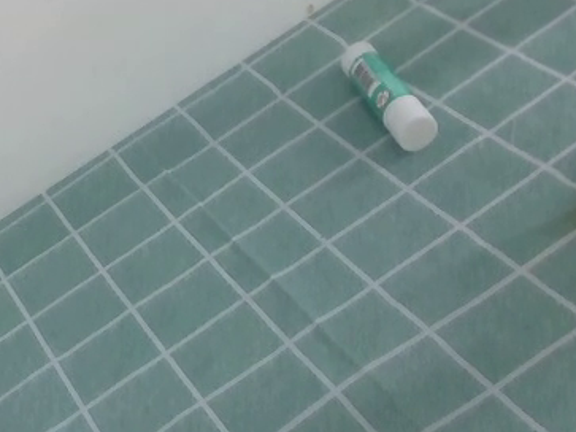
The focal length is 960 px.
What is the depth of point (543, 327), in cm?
40.9
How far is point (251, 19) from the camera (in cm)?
61.4
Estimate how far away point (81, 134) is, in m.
0.61
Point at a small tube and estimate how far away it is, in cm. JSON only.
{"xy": [392, 102], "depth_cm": 50.6}
